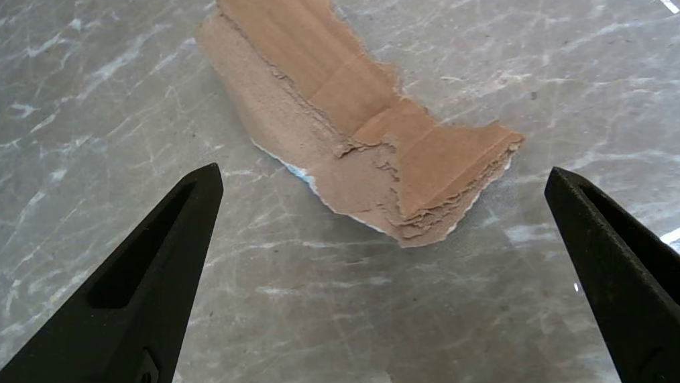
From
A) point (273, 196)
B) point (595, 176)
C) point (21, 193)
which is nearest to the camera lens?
point (595, 176)

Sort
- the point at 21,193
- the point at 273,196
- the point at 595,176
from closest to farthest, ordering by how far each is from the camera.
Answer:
the point at 595,176, the point at 273,196, the point at 21,193

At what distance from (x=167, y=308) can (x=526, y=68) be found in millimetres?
164

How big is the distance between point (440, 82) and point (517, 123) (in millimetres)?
38

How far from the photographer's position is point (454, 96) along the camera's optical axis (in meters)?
0.188

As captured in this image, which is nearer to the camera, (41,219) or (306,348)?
(306,348)

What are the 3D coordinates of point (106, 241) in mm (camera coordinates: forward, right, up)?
(235, -125, -27)

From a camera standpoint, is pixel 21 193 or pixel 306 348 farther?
pixel 21 193

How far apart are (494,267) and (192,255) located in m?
0.114

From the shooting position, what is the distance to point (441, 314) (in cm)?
16.7

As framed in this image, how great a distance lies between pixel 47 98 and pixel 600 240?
31.9cm

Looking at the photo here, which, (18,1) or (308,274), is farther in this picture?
(18,1)

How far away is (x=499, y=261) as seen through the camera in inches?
6.48

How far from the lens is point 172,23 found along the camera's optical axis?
0.858 ft

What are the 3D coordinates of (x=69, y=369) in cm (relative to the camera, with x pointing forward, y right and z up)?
(6.2, -3.9, -2.5)

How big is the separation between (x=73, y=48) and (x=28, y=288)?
154 mm

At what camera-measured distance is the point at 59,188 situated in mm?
258

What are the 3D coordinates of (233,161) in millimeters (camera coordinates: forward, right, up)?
(219, -53, 15)

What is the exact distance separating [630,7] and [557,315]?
0.410 feet

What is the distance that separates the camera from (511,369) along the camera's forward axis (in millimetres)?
154

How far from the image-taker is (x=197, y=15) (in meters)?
0.256

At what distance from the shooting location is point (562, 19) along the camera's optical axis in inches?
7.08

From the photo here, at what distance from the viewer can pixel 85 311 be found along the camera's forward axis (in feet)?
0.236
